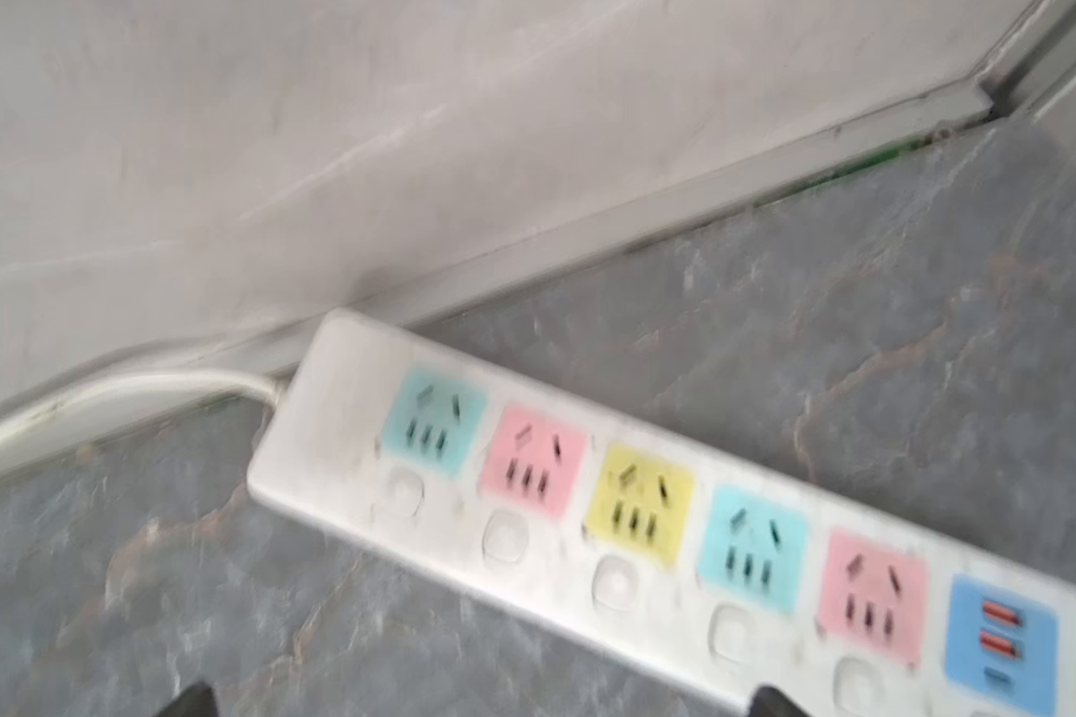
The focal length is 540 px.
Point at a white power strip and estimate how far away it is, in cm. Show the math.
Pixel: (731, 578)
Endpoints: (661, 677), (753, 466)
Size in the image = sqrt((753 - 661)^2 + (677 - 466)^2) = 230 px
Physical size ≈ 8.1 cm
Depth = focal length * physical size / size in the image = 540 * 8.1 / 230 = 19.0 cm
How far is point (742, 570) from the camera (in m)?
0.196
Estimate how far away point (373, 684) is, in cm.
21.0
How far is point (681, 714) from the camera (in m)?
0.205
